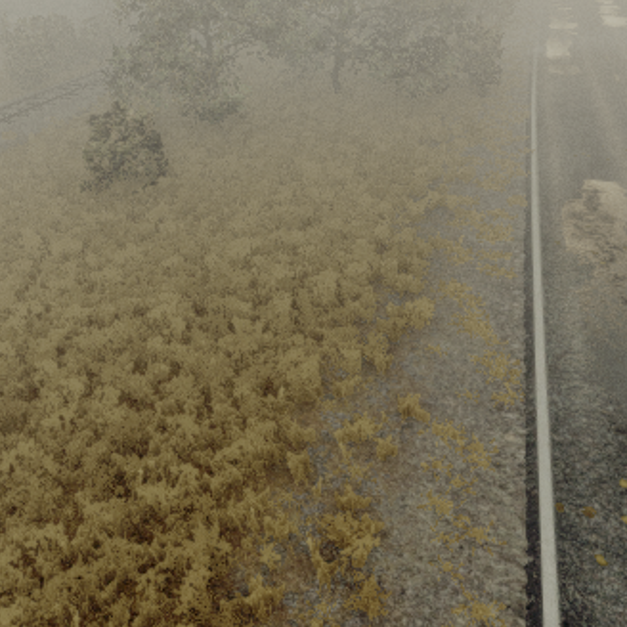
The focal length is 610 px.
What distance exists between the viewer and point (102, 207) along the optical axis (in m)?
18.5

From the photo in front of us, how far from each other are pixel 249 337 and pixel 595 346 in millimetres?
6577

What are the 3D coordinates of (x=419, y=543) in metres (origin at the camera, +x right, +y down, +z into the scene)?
(1.37, 3.03, 9.34)

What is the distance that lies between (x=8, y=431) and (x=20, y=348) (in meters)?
2.30

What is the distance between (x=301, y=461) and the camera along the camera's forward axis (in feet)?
33.4

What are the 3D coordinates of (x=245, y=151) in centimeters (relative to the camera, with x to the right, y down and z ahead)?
(-260, -618, 2246)

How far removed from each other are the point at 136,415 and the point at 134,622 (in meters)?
3.14

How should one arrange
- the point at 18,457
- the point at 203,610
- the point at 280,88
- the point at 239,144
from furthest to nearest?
1. the point at 280,88
2. the point at 239,144
3. the point at 18,457
4. the point at 203,610

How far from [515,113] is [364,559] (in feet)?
73.3

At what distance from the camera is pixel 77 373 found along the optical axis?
12058 millimetres

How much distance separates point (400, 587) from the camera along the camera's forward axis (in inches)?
347

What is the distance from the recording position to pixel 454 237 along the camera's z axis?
55.4 ft

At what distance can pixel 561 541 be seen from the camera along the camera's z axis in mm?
9253

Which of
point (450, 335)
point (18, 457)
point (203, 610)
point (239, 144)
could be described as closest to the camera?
point (203, 610)

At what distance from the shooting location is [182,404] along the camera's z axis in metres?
11.5

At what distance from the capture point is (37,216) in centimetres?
1774

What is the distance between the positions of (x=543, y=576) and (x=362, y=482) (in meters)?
2.59

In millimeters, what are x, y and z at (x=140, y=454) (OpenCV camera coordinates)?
(-2986, 2315, 10697)

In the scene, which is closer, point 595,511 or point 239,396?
point 595,511

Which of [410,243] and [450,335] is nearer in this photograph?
[450,335]

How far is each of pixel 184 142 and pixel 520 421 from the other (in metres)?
16.2

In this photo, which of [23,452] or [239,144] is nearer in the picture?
[23,452]

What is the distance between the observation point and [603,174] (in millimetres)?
19819
